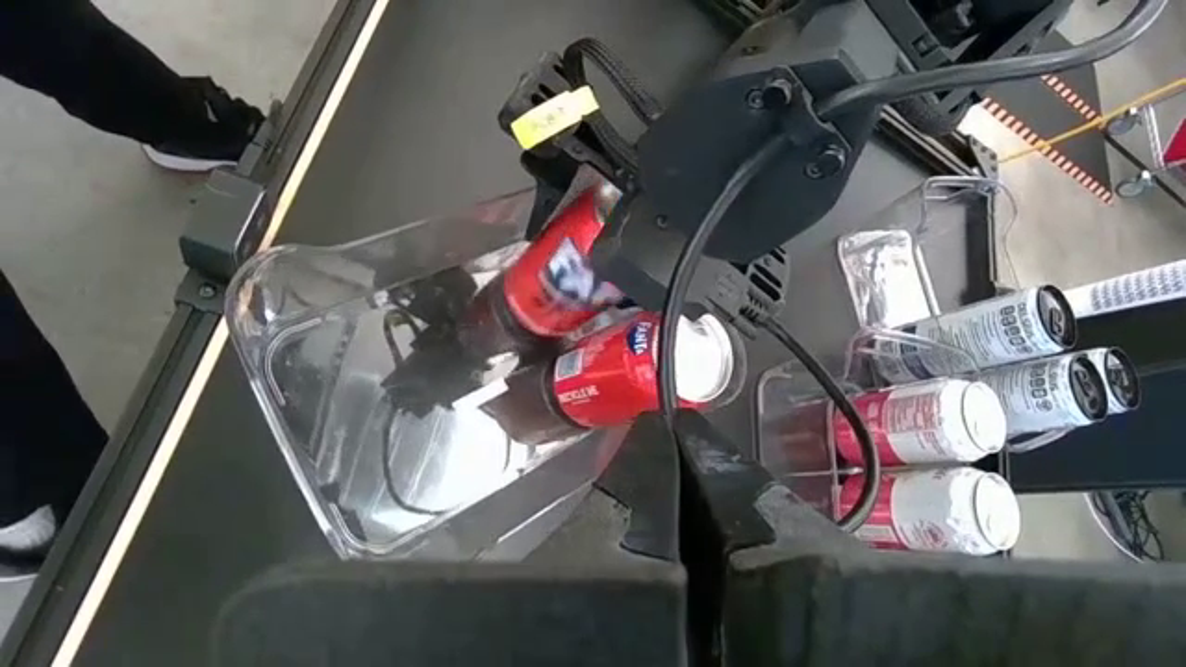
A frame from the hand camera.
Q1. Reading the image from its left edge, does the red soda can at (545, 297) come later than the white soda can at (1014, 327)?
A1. No.

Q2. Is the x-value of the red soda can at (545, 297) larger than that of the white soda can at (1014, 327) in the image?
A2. No.

